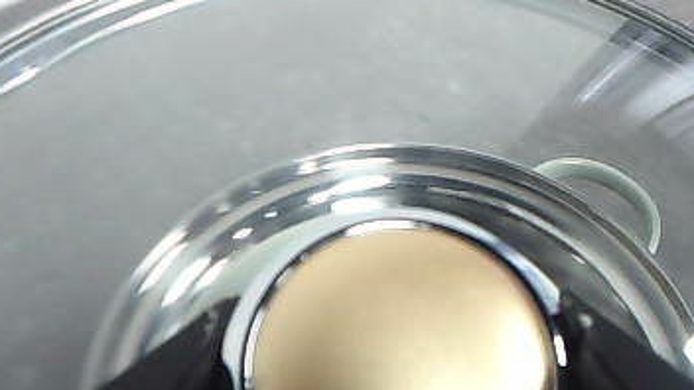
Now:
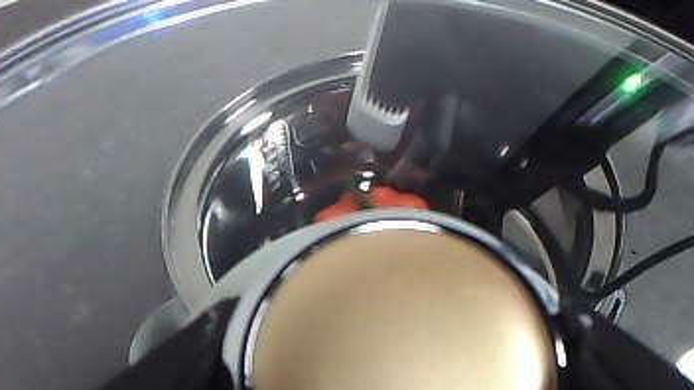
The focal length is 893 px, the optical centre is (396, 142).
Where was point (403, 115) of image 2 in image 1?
out of view
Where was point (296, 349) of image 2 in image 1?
moved
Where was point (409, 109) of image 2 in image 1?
out of view
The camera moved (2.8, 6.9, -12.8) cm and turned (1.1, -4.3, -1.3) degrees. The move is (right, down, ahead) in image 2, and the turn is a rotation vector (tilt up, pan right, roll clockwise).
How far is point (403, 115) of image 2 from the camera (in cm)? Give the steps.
Same point in image 1: out of view, so can't triangulate
Depth by eye ≈ 22.0 cm
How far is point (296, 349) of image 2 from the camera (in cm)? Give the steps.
Same point in image 1: it moved, so can't triangulate
Depth by eye ≈ 10.7 cm
